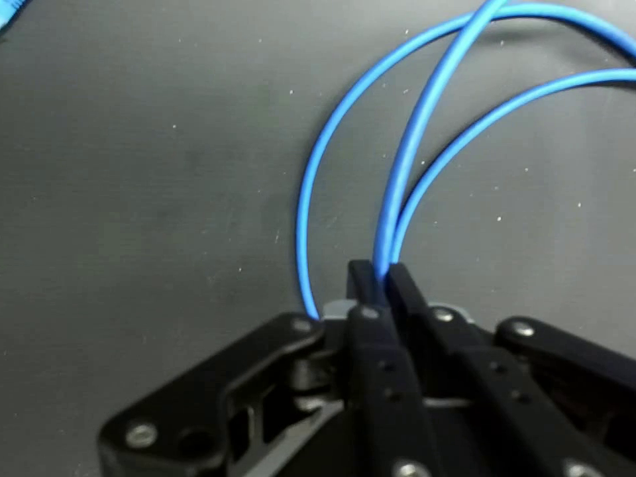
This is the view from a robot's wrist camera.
What's the depth to the point at (283, 76) in inches? Number only. Answer: 10.2
Now find how far the point at (523, 389) is from the point at (207, 332). (Unit: inches) Number only. Answer: 9.1
Give the depth of the point at (207, 332) relative to the camera. (Unit: inches) Number only. Answer: 11.6
Pick the farther one: the point at (73, 364) or the point at (211, 39). Answer: point at (73, 364)
